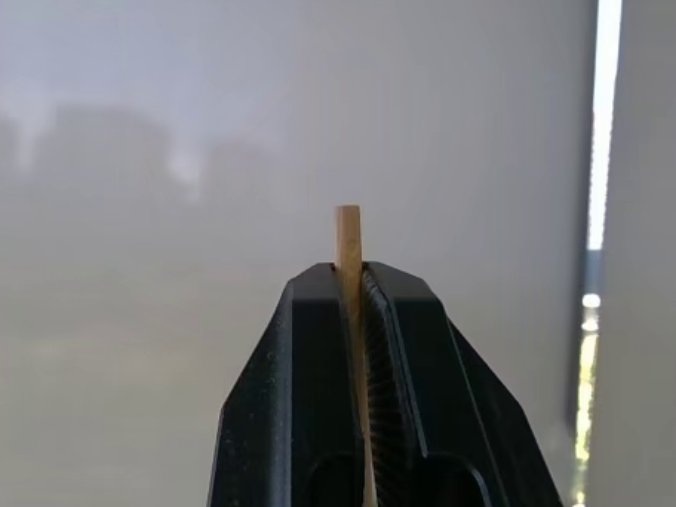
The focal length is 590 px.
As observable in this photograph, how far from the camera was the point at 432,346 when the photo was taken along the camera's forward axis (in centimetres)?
7.2

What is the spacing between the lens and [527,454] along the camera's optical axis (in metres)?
0.065

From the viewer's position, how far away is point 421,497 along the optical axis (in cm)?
6.4

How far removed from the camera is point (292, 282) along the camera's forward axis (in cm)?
8.4

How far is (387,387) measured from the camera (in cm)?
7.1

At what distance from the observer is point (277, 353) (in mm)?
71

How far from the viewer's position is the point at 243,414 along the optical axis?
6.5 centimetres

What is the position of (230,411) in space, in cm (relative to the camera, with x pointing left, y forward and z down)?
(1.2, 6.6, 1.8)

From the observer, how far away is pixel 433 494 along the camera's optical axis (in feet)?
0.207

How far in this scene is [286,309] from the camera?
0.250 ft

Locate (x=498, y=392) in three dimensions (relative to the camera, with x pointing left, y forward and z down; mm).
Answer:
(-19, 70, 16)
